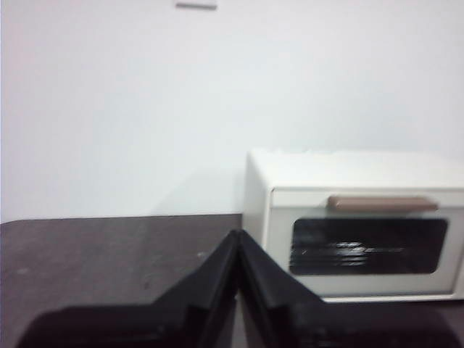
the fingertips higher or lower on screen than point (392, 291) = Higher
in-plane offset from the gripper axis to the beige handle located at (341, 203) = Right by 12.5 cm and down by 10.2 cm
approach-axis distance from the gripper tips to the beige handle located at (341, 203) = 25.7 cm
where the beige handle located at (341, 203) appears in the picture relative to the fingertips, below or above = Above
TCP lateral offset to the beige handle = Right by 12.5 cm
